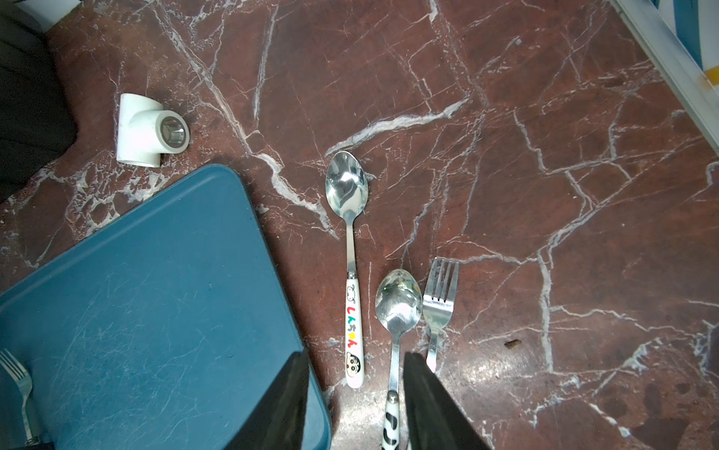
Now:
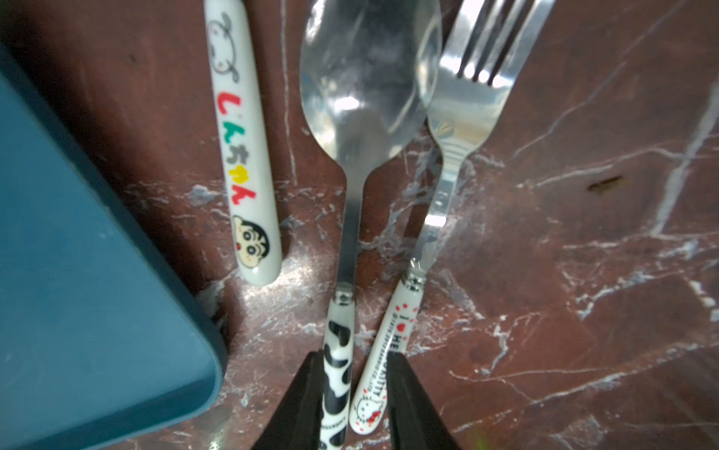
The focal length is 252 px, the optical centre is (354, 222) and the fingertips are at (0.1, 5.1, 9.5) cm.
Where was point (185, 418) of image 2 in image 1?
out of view
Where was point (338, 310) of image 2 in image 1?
[390, 406]
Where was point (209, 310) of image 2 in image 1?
[326, 402]
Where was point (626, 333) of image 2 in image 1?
[568, 441]
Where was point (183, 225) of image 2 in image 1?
[322, 355]
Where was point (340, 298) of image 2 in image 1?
[391, 400]
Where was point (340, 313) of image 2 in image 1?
[391, 408]
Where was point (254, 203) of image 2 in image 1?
[356, 347]
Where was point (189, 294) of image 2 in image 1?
[321, 390]
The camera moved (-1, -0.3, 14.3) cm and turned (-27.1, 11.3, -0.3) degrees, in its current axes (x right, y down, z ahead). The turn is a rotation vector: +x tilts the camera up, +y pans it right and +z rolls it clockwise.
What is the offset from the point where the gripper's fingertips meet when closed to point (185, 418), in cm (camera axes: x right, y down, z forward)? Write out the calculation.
Same point in image 1: out of view, so can't triangulate
Depth by eye ≈ 11.6 cm
Right of the camera ≈ -7.8 cm
Down from the camera ≈ 8.4 cm
From the fingertips = (right, down, depth) − fingertips = (-7.8, 8.4, 11.6) − (0.1, 5.1, 9.5) = (-7.9, 3.3, 2.1) cm
Between the fingers? no
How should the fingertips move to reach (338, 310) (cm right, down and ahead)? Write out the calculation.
Same point in image 1: (390, 406)
Lens distortion: small, but non-square pixels can throw off triangulation
Depth by eye ≈ 9.9 cm
Right of the camera ≈ -0.6 cm
Down from the camera ≈ 3.2 cm
From the fingertips = (right, down, depth) − fingertips = (-0.6, 3.2, 9.9) − (0.1, 5.1, 9.5) = (-0.7, -1.9, 0.4) cm
Between the fingers? maybe
